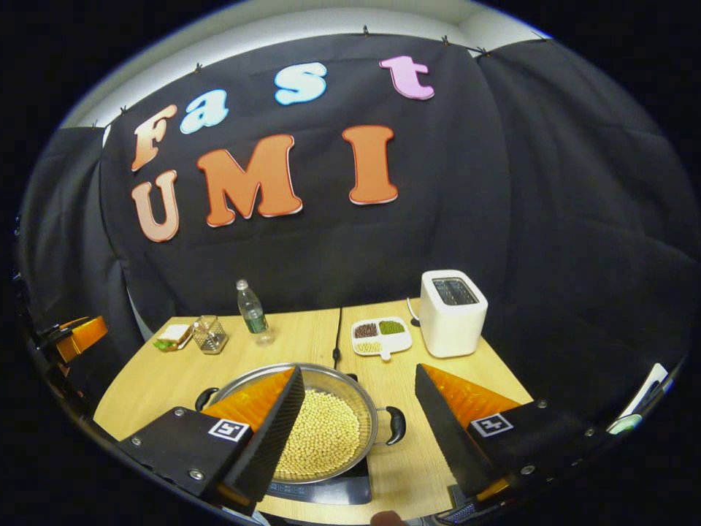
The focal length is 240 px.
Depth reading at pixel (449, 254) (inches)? Roughly 31.6in.
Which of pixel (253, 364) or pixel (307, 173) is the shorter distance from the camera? Pixel (253, 364) is in front.
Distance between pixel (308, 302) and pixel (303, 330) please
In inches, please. roughly 7.2in
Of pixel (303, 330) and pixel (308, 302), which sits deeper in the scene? I'd go with pixel (308, 302).
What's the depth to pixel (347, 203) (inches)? 29.2in, roughly.
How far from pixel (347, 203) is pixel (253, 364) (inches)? Approximately 24.6in.
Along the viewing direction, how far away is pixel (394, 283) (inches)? Pixel (394, 283) sits about 33.3in away.
